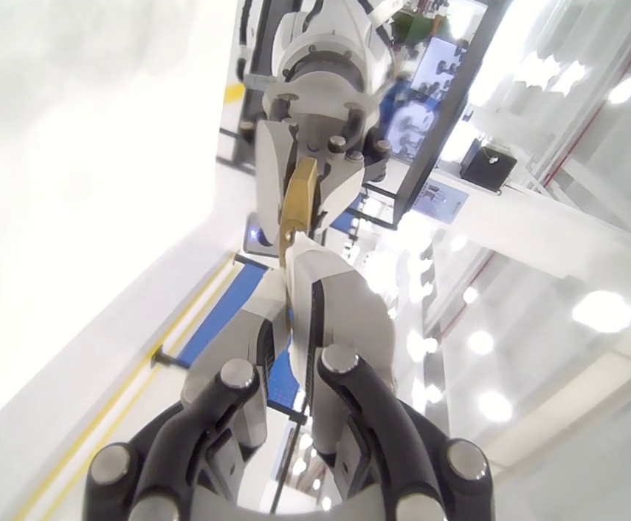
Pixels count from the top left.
[request] Could you estimate how far the padlock located at <300, 202> is from the camera?
[reply] 0.152 m
[request] For this image, determine the depth of the spot at <545, 519>.
[reply] 3.577 m
[request] From where this photo was taken, how far away is the spot at <485, 114>?
[reply] 4.861 m
[request] The spot at <364, 389> and the spot at <209, 280>: which one is nearer to the camera?
[reply] The spot at <364, 389>
[request] Estimate the distance that separates the padlock located at <300, 202> and the spot at <545, 519>.
[reply] 5.072 m
[request] Report the depth value at the spot at <158, 3>.
[reply] 0.356 m
[request] The spot at <364, 389> from the spot at <158, 3>, distance?
[reply] 0.436 m
[request] Judging by depth only, is the spot at <8, 275> nearer to the viewer than the spot at <188, 406>? Reply YES or NO.
[reply] NO
